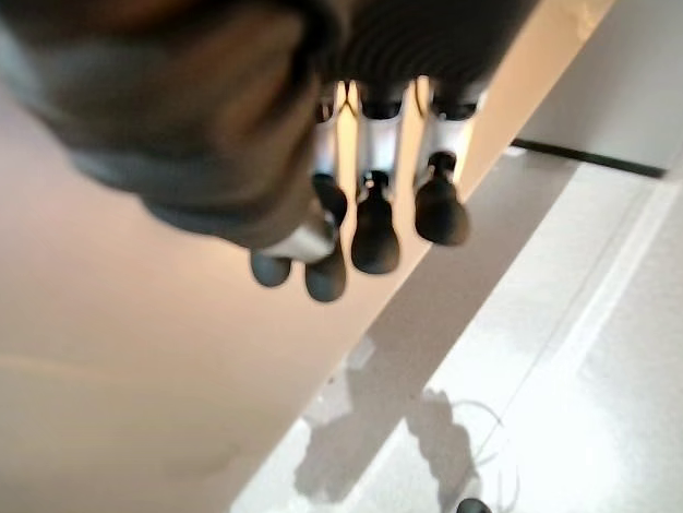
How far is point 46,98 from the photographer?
0.130 ft

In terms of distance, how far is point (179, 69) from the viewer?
40 mm

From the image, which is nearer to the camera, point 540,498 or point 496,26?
point 496,26

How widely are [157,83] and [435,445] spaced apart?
70.3 cm

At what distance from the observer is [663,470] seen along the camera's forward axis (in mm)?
519

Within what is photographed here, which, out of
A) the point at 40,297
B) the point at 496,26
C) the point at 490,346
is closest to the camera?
the point at 496,26

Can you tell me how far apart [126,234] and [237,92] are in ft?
0.47

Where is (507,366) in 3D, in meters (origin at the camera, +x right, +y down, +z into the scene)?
(0.310, 0.206, 0.652)

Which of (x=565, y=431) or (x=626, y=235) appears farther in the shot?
(x=626, y=235)

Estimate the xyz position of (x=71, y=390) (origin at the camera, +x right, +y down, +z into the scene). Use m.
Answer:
(-0.134, 0.066, 0.162)

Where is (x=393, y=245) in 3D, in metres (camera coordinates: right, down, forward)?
(0.017, -0.004, 0.111)

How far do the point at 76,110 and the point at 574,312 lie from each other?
802mm

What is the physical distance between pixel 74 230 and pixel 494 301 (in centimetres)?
73.1

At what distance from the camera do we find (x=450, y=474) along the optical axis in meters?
0.59

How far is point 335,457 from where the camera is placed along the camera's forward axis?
640mm

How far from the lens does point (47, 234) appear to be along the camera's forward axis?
0.14m

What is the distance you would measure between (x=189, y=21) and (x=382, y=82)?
4.9 cm

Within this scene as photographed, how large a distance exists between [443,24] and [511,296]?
74.6 cm

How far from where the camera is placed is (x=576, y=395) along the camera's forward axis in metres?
0.60

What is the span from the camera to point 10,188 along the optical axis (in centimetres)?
12.8

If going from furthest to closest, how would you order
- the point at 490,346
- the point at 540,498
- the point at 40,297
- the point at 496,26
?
1. the point at 490,346
2. the point at 540,498
3. the point at 40,297
4. the point at 496,26

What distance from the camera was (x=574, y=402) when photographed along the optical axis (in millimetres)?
592

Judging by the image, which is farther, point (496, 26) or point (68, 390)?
point (68, 390)
